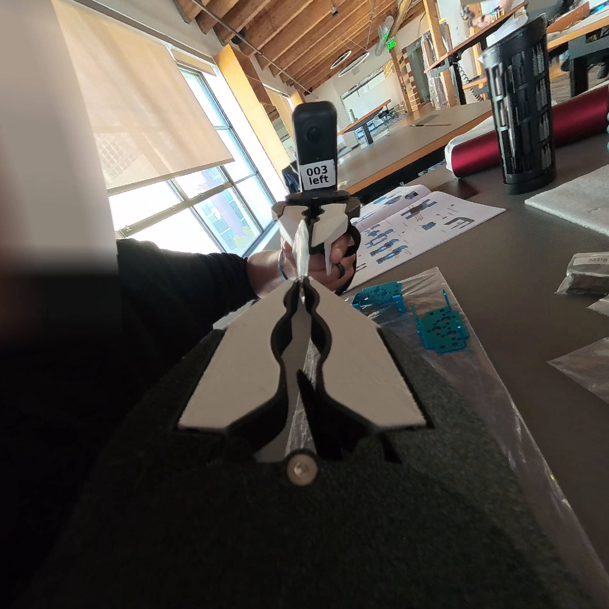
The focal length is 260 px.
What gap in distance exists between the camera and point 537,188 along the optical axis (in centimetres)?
35.0

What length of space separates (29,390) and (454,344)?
0.39 m

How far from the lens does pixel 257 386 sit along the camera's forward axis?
7.3 cm

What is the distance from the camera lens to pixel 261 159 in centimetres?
460.7

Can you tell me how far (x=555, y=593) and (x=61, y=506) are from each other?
0.34 m

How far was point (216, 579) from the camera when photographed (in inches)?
1.52

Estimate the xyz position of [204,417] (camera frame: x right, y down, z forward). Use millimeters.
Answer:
(-25, 29, 65)

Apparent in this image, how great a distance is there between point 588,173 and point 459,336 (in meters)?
0.29

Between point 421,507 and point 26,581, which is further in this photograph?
point 26,581

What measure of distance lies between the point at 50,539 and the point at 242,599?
1.032 feet

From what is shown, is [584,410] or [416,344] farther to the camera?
[416,344]

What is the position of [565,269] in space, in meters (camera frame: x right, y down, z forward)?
(0.231, -0.030, 0.227)

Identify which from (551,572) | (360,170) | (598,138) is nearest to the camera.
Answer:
(551,572)

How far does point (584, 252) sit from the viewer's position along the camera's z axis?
23.1 cm

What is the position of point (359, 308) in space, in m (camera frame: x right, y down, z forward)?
(0.068, 0.005, 0.318)

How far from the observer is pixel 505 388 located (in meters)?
0.18

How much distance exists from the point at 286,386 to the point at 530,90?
17.63 inches

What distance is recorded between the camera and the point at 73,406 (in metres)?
0.26

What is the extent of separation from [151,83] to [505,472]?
363.7 centimetres

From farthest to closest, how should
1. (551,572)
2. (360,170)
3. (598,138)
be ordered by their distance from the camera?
1. (360,170)
2. (598,138)
3. (551,572)

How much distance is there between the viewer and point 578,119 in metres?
0.37

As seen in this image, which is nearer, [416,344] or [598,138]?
[416,344]

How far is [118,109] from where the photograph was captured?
208.3 centimetres
